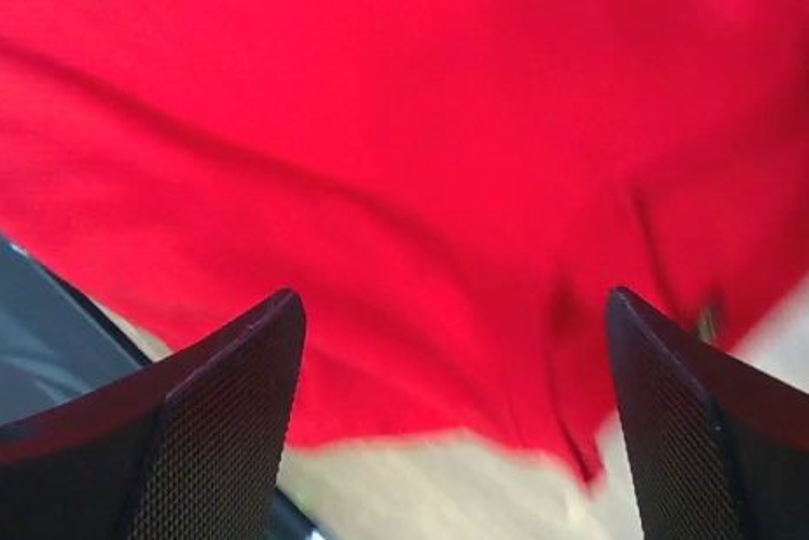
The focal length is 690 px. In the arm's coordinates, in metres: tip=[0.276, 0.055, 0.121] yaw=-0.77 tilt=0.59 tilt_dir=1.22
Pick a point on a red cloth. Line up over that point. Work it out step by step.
Red cloth: pixel (448, 65)
Where the gripper would land: (541, 171)
Gap right in the image ~ -0.033 m
Gap up in the image ~ 0.037 m
Image right, in the arm's axes = (cos(yaw), sin(yaw)) = (cos(-0.77), sin(-0.77)) = (0.718, -0.696)
Image up, in the arm's axes = (-sin(yaw), cos(yaw)) = (0.696, 0.718)
Move = gap right * image right + gap up * image up = -0.033 * (0.718, -0.696) + 0.037 * (0.696, 0.718) = (0.002, 0.050) m
Target = tip + move = (0.276, 0.055) + (0.002, 0.050) = (0.278, 0.105) m
Distance to move = sqrt(0.002**2 + 0.050**2) = 0.050 m
Lined up to begin with (within 0.02 m)? 0.050 >= 0.02, so no
